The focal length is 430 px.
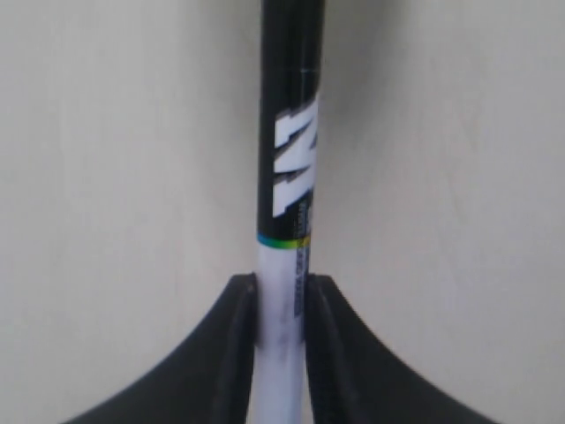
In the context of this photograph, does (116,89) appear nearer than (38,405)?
Yes

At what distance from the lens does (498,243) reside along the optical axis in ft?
0.52

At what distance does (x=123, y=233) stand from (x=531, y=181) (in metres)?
0.15

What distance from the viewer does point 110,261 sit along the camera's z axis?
0.18m

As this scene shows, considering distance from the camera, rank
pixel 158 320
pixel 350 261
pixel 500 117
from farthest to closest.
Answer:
pixel 158 320
pixel 350 261
pixel 500 117

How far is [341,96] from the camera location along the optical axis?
0.15m

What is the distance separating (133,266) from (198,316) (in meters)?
0.03

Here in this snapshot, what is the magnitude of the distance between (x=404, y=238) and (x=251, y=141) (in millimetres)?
68

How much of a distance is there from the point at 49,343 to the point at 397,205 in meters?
0.17

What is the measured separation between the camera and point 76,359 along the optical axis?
199 millimetres

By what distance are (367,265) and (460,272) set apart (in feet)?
0.11

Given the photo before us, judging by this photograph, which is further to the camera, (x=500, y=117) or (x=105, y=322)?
(x=105, y=322)

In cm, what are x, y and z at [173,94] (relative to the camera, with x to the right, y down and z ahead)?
(-4.0, -3.6, 16.2)

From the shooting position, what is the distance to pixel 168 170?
16.9 centimetres

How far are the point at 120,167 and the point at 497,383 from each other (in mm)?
170

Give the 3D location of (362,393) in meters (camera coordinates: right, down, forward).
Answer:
(0.012, 0.030, 0.066)

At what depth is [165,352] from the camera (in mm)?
191

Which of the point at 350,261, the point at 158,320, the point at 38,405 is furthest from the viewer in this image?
the point at 38,405

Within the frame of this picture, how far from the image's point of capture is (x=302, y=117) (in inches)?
3.60

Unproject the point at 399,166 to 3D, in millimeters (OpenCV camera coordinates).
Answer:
(42, -9, 156)

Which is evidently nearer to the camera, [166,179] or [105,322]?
[166,179]

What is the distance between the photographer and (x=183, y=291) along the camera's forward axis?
182mm

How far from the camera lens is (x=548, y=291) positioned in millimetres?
159
